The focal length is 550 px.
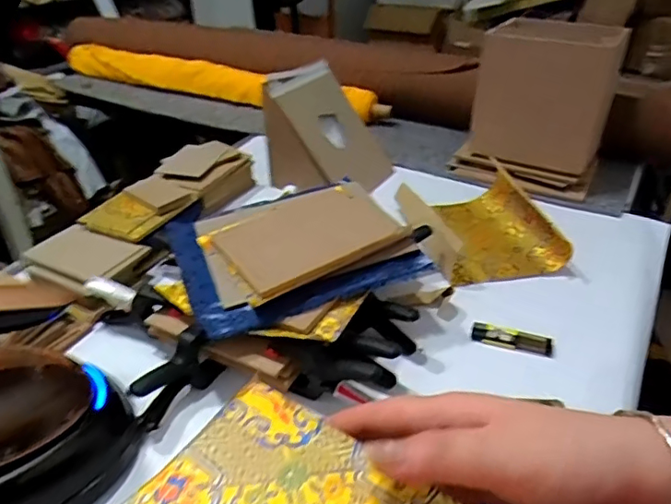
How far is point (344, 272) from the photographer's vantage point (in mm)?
535

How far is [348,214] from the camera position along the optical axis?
659 millimetres

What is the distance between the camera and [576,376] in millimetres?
554

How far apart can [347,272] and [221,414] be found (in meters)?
0.271

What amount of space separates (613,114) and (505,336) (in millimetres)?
516

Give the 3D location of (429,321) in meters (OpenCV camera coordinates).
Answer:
(0.103, 0.077, 0.603)

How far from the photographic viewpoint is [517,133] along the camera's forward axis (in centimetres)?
110.1

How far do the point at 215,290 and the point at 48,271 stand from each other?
246 millimetres

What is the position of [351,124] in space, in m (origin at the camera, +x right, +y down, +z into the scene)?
(0.026, -0.209, 0.895)

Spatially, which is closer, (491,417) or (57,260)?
(491,417)

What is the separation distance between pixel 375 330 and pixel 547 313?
0.212 metres

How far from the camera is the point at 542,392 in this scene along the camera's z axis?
54.6 centimetres

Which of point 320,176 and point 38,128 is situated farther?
point 38,128

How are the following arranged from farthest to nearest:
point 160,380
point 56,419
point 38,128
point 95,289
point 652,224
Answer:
point 38,128 → point 652,224 → point 95,289 → point 160,380 → point 56,419

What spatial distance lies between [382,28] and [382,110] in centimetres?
172.6

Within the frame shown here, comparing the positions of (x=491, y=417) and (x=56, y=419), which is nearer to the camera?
(x=491, y=417)

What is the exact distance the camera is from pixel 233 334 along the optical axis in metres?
0.497

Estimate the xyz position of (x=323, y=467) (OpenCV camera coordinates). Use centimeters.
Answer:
(-0.6, 10.1, 25.6)

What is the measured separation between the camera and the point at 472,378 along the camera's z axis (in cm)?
53.8

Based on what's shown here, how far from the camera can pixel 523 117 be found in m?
1.029

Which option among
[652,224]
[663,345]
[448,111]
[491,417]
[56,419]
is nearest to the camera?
[491,417]

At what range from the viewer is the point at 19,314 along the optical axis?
39.0 centimetres

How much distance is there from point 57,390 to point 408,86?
90.4 centimetres
